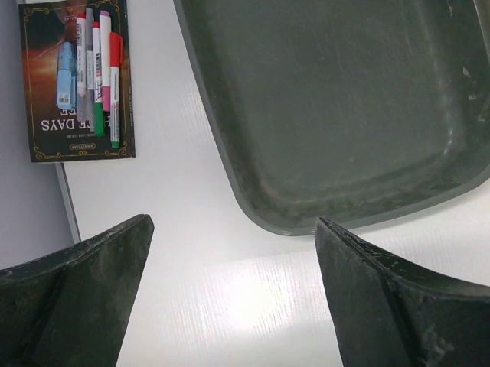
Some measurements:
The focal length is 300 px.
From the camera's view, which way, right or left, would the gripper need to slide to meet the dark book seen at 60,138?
left
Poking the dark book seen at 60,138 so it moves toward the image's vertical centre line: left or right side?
left
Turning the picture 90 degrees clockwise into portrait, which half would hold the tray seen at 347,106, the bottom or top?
bottom
